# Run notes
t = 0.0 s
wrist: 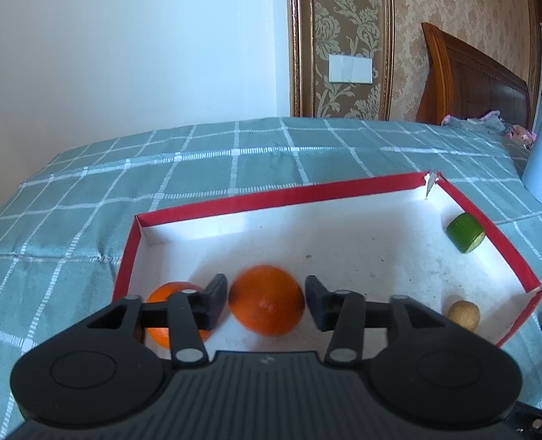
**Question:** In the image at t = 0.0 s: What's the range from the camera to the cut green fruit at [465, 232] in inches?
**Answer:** 7.5

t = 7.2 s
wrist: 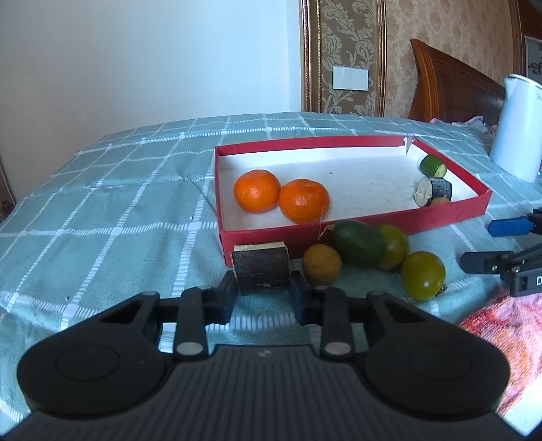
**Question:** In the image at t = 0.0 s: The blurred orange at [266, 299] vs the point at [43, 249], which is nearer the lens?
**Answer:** blurred orange at [266, 299]

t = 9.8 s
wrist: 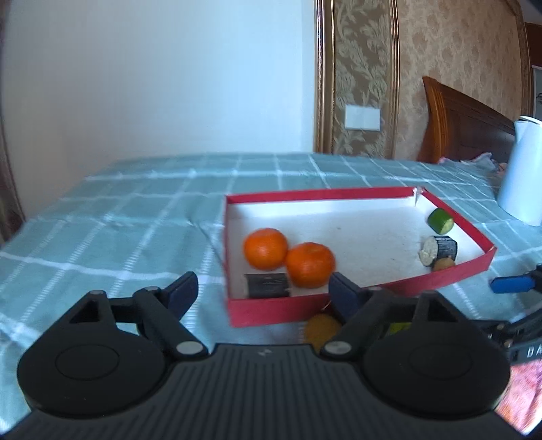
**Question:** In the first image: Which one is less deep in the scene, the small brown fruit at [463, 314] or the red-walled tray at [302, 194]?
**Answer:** small brown fruit

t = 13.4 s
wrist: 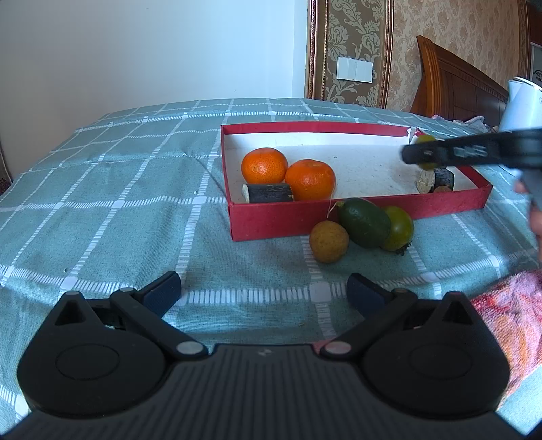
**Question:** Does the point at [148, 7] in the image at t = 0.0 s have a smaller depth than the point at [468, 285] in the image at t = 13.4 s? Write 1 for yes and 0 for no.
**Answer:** 0

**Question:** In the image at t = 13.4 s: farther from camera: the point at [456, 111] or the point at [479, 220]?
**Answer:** point at [456, 111]

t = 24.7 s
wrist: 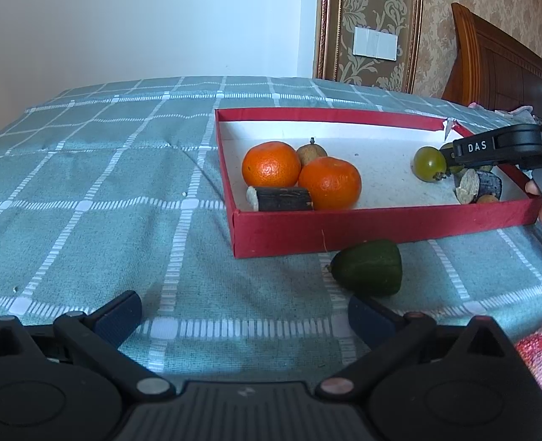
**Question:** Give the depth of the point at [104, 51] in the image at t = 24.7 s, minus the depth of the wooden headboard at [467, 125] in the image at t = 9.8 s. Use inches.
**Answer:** -13.5

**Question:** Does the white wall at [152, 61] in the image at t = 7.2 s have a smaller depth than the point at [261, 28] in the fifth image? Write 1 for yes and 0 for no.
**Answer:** 1

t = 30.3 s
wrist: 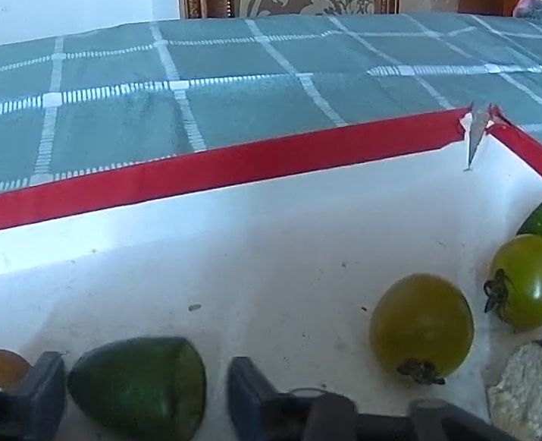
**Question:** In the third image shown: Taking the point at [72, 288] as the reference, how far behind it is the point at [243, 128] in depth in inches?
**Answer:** 26.0

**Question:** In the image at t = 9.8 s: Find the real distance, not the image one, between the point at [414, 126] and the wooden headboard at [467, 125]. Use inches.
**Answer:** 16.2

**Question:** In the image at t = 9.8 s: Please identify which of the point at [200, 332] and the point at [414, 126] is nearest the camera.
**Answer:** point at [200, 332]

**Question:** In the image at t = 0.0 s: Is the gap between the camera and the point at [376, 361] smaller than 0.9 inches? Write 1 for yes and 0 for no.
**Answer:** 0

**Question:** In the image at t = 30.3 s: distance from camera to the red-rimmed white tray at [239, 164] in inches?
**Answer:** 9.5

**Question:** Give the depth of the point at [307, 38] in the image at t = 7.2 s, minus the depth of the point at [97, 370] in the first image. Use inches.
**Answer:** 25.6

